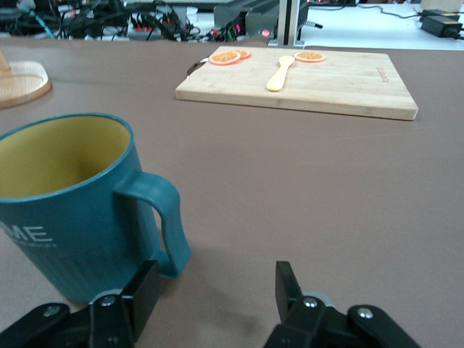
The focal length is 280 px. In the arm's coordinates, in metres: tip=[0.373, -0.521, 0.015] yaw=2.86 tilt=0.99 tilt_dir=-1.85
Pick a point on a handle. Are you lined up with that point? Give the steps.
Handle: pixel (152, 188)
Going straight down, the gripper lands at: (219, 304)
Gap right in the image ≈ -0.029 m
Gap up in the image ≈ 0.019 m
Image right, in the arm's axes = (cos(yaw), sin(yaw)) = (cos(2.86), sin(2.86)) = (-0.961, 0.278)
Image up, in the arm's axes = (-sin(yaw), cos(yaw)) = (-0.278, -0.961)
Move = gap right × image right + gap up × image up = -0.029 × (-0.961, 0.278) + 0.019 × (-0.278, -0.961) = (0.023, -0.026) m
New position = tip + move = (0.373, -0.521) + (0.023, -0.026) = (0.396, -0.547) m
Distance to move = √(0.023² + (-0.026)²) = 0.035 m
Lined up (within 0.02 m)? 0.035 ≥ 0.02, so no
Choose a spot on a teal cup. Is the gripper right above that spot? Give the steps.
Teal cup: pixel (80, 199)
Going straight down, the gripper lands at: (219, 304)
Gap right in the image ≈ -0.060 m
Gap up in the image ≈ 0.005 m
Image right, in the arm's axes = (cos(yaw), sin(yaw)) = (cos(2.86), sin(2.86)) = (-0.961, 0.278)
Image up, in the arm's axes = (-sin(yaw), cos(yaw)) = (-0.278, -0.961)
Move = gap right × image right + gap up × image up = -0.060 × (-0.961, 0.278) + 0.005 × (-0.278, -0.961) = (0.056, -0.021) m
New position = tip + move = (0.373, -0.521) + (0.056, -0.021) = (0.429, -0.542) m
Distance to move = √(0.056² + (-0.021)²) = 0.060 m
Lined up (within 0.02 m)? 0.060 ≥ 0.02, so no
